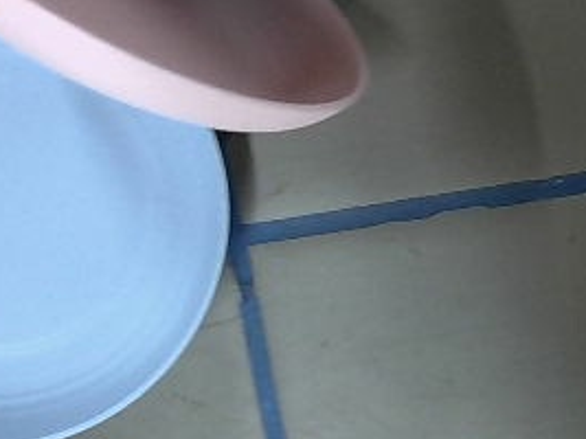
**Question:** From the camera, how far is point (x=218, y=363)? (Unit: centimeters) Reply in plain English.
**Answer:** 49 cm or so.

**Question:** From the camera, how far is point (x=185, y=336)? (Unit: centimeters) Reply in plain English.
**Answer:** 44 cm or so.

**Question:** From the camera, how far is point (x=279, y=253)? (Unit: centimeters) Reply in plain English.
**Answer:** 48 cm or so.

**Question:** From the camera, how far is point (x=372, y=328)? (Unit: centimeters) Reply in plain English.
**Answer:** 48 cm or so.

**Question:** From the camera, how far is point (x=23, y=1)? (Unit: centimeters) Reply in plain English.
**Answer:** 29 cm or so.

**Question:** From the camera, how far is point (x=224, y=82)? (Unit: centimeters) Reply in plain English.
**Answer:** 31 cm or so.

